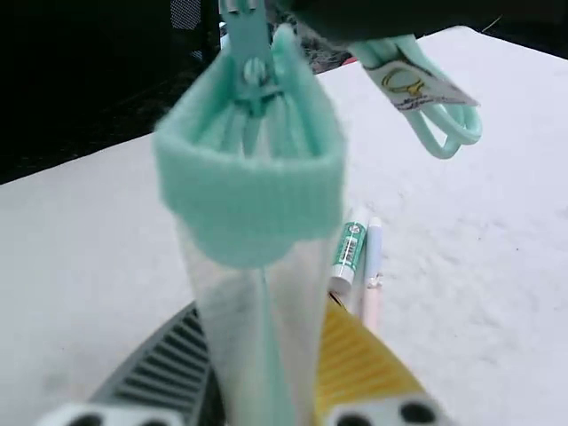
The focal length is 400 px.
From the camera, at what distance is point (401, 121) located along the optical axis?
0.504 meters

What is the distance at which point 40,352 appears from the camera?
0.291 m

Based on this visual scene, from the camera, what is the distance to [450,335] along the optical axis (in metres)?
0.280

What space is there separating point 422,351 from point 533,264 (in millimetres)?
129

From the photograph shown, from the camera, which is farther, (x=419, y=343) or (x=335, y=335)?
(x=419, y=343)

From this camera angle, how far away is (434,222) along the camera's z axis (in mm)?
365

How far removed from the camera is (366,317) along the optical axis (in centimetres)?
29.4

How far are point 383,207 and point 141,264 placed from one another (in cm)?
22.8

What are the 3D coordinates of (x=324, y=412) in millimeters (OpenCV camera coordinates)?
(8, 40, 81)

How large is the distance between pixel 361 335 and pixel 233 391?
0.033 m

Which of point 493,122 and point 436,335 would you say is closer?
point 436,335

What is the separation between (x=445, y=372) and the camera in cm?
26.1

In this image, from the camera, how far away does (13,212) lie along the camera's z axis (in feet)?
1.347

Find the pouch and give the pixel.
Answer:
[248, 195]

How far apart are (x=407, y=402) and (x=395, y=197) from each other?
0.331m

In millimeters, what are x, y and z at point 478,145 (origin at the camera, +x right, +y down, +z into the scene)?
(218, -76, 451)

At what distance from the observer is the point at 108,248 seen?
36.6 cm

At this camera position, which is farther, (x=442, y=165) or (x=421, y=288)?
(x=442, y=165)
